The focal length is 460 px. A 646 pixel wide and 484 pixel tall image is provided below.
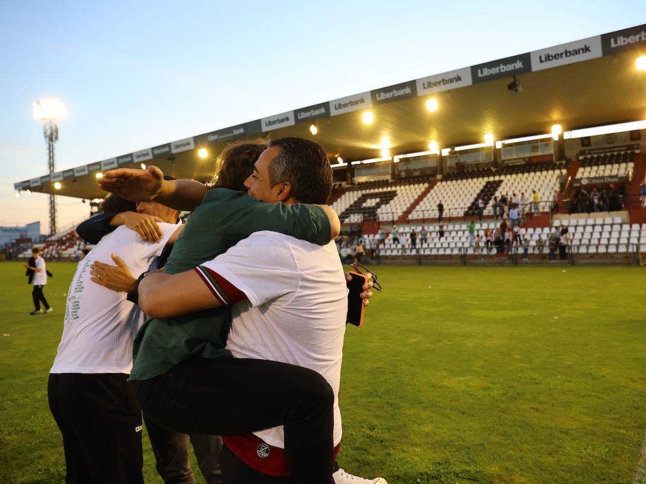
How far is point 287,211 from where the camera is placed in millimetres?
1359

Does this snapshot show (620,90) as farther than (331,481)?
Yes

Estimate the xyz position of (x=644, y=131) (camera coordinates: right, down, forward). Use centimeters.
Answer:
(2182, -753, 3086)

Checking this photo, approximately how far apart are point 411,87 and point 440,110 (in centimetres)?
421

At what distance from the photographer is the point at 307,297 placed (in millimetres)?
1370

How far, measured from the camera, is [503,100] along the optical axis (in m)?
22.4

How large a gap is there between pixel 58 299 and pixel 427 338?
10823mm

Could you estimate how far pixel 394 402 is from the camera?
4205 millimetres

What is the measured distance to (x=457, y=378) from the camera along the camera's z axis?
189 inches

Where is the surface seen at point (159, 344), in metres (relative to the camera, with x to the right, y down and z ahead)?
(-0.49, 0.31, 1.40)

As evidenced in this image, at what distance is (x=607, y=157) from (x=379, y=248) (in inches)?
637

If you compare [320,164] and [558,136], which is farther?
[558,136]

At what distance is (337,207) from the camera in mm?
37324

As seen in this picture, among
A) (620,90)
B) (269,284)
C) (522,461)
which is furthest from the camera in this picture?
(620,90)

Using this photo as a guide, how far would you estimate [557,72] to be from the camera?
18.5 m

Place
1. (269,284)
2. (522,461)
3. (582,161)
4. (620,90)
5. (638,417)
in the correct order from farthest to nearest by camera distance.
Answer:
(582,161), (620,90), (638,417), (522,461), (269,284)

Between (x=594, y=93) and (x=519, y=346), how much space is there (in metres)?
20.5

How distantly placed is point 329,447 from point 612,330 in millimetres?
6921

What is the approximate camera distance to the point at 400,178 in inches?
1544

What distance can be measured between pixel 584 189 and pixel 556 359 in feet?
82.1

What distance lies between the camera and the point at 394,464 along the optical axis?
304 centimetres

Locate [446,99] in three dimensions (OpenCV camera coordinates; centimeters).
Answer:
(589, -681, 2189)
